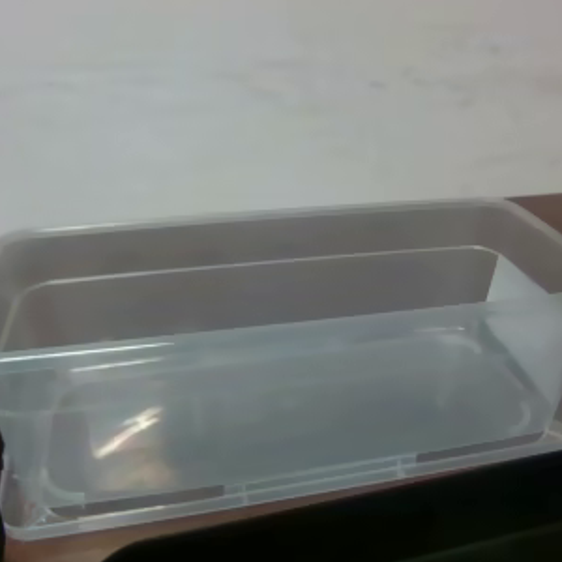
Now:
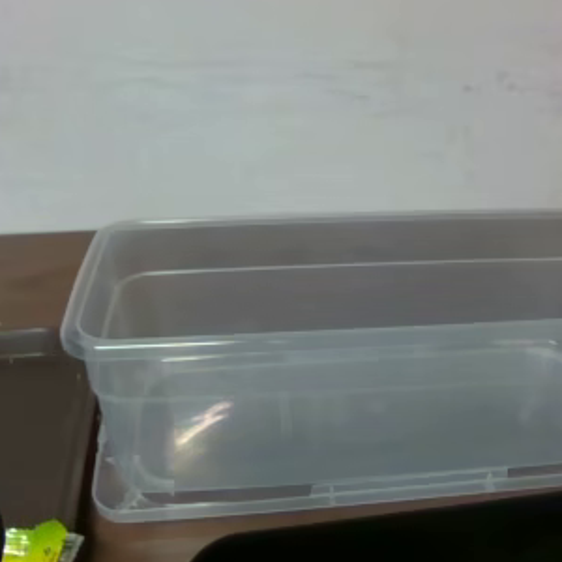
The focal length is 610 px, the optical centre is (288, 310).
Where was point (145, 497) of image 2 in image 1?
[53, 512]
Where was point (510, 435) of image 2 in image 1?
[416, 422]
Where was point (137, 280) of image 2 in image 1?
[39, 289]
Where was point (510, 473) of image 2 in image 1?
[419, 458]
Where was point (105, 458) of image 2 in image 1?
[11, 474]
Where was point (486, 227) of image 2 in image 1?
[388, 220]
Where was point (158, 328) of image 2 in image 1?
[64, 338]
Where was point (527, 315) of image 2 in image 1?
[435, 303]
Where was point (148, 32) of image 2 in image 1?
[47, 34]
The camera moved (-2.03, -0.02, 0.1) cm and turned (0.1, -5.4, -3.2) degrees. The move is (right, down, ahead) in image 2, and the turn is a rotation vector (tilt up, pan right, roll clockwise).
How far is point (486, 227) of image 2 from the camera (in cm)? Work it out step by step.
Same point in image 1: (388, 220)
Lens distortion: small
Without the rotation = (388, 220) rotated by (-0.1, 5.4, 3.2) degrees = (453, 227)
Parallax in x = 453 - 486 = -33 px
Pixels from centre = 453 - 288 = 165 px
Depth = (focal length * move right - pixels from centre * move ahead) / parallax = (610 * (-2.03) - 165 * 0.1) / (-33) = (-1238.3 - 16.5) / (-33) = -1254.8 / (-33) = 38.0 cm
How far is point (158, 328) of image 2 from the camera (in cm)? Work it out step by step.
Same point in image 1: (64, 338)
Lens distortion: small
Without the rotation = (64, 338) rotated by (-0.1, 5.4, 3.2) degrees = (126, 328)
Parallax in x = 126 - 158 = -32 px
Pixels from centre = 126 - 288 = -162 px
Depth = (focal length * move right - pixels from centre * move ahead) / parallax = (610 * (-2.03) - (-162) * 0.1) / (-32) = (-1238.3 - (-16.2)) / (-32) = -1222.1 / (-32) = 38.2 cm
